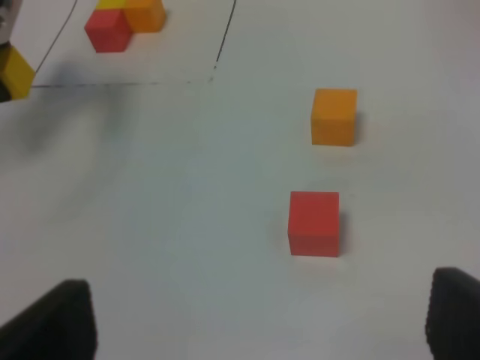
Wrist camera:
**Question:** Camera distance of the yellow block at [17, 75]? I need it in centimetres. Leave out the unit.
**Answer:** 41.5

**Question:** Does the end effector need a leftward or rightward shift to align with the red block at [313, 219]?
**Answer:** right

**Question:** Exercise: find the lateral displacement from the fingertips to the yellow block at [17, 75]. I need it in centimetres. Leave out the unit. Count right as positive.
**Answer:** -19.4

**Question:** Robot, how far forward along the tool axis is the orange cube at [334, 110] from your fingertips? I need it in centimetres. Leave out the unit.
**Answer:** 32.3

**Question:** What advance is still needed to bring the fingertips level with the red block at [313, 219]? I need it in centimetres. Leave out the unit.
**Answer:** 22.6

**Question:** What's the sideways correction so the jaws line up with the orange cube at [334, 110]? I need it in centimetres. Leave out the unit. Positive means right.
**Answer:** +9.5

